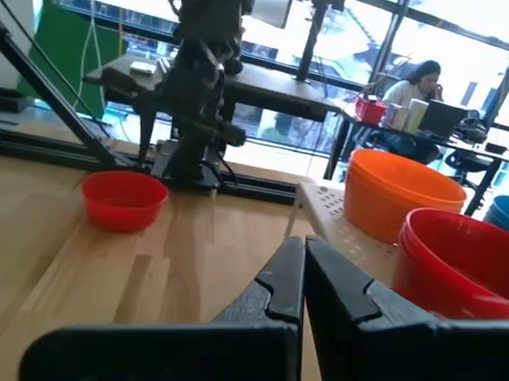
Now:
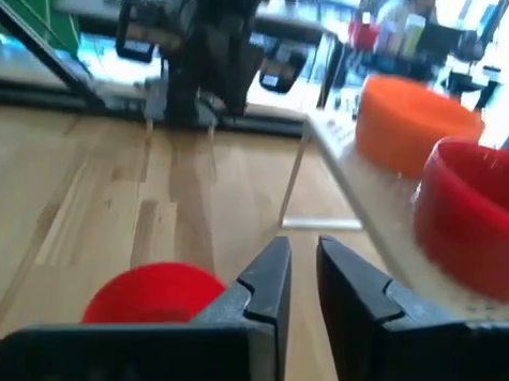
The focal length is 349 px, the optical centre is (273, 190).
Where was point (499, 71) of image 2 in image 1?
[503, 150]
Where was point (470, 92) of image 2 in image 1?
[476, 172]
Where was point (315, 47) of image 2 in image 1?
[322, 121]
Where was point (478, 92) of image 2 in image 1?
[484, 172]
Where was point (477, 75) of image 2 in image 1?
[481, 154]
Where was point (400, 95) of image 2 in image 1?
[387, 167]
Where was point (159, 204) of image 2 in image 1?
[152, 261]
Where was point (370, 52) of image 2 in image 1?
[376, 128]
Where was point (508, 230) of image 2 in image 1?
[471, 297]
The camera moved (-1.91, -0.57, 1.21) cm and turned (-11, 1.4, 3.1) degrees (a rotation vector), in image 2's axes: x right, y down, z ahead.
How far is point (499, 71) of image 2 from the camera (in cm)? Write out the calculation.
Same point in image 1: (503, 150)
Lens distortion: small
With the camera's turn undone = (503, 150) rotated by (11, -1.4, -3.1) degrees = (497, 68)
Shift in y = 68 - 71 = -3 px, too small to triangulate
Depth ≈ 273.3 cm
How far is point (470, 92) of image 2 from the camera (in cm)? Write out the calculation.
Same point in image 1: (476, 172)
Lens distortion: small
With the camera's turn undone = (476, 172) rotated by (11, -1.4, -3.1) degrees = (468, 93)
Shift in x = 468 - 470 = -2 px, too small to triangulate
Depth ≈ 300.1 cm
